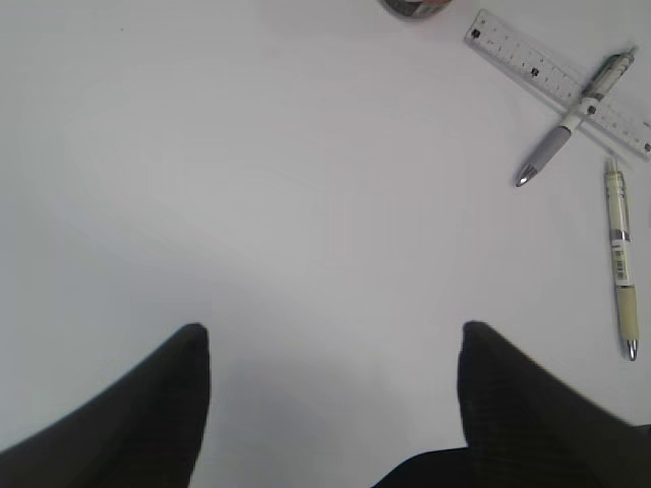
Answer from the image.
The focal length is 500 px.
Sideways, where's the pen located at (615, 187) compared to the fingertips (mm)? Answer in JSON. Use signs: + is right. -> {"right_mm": 201}
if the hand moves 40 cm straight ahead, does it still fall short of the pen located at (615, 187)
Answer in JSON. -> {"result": false}
